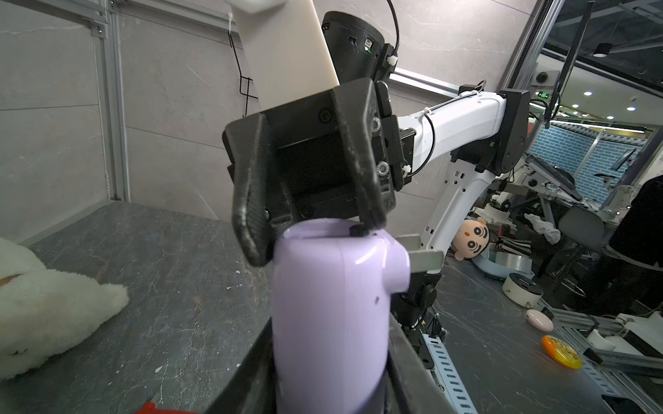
Operator: Report the depth value at point (199, 35). I need it in m. Just the number.
Robot: 0.592
Operator: How far from the camera would you say point (207, 152) is? I need it in m. Just the number.
Robot: 0.694
Operator: Say how much deeper point (195, 231) sits than point (471, 391). I need it in m. Just the number.
Robot: 0.194
Operator: Distance between point (97, 108) and point (199, 35) please
I need it in m. Just the number.
Robot: 0.316
Operator: Distance of point (97, 108) from camera < 0.5m? Yes or no?
Robot: no
Operator: Is distance camera to point (469, 16) smaller than 0.3m? Yes or no?
Robot: no
